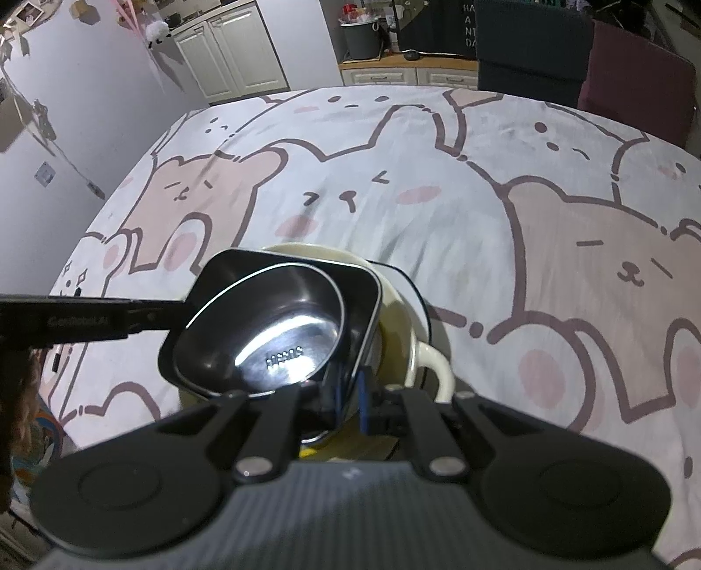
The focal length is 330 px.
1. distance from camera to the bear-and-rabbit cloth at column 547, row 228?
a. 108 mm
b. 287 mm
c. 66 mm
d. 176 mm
b.
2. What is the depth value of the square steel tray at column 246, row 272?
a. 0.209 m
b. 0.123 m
a.
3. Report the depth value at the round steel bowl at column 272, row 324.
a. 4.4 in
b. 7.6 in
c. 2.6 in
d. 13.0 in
b.
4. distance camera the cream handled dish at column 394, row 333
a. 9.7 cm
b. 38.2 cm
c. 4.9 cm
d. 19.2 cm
d.
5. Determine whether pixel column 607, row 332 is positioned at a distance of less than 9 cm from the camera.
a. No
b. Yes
a.
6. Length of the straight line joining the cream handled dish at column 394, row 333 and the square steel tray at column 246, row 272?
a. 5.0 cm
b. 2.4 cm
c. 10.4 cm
c.
